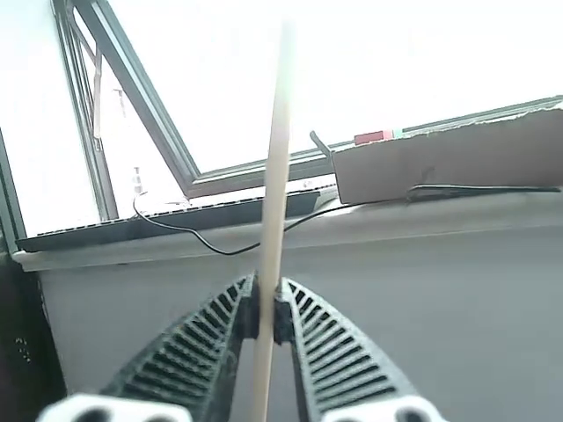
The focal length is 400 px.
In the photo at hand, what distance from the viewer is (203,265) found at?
48.4 cm

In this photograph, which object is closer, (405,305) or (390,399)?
(390,399)

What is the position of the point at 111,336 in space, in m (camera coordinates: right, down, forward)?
(-0.266, 0.184, 0.585)

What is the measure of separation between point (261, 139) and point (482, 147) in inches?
23.91

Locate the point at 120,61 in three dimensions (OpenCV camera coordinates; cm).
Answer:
(-34.9, -30.7, 81.2)

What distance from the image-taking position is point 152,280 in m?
0.527

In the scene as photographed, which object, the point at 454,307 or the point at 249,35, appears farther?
the point at 249,35

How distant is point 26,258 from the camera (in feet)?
1.931

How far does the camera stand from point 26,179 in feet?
2.081

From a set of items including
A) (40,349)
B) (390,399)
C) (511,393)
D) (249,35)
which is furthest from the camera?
(249,35)

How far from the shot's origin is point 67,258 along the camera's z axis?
1.786ft

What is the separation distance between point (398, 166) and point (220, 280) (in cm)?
25.9

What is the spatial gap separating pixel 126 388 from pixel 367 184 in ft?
0.953

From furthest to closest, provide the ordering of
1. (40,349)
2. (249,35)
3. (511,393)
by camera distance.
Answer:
(249,35)
(40,349)
(511,393)

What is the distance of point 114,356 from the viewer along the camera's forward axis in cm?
59.1

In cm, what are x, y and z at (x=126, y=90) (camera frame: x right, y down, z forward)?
(-35.0, -25.5, 84.2)

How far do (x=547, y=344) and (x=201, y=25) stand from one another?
75.3cm

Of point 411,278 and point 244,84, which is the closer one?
point 411,278

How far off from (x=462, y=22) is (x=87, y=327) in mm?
759

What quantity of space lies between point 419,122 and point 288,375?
1.678 feet

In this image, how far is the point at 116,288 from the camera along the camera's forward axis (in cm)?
56.1

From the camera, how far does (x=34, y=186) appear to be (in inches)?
25.36

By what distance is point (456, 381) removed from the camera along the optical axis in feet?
1.234
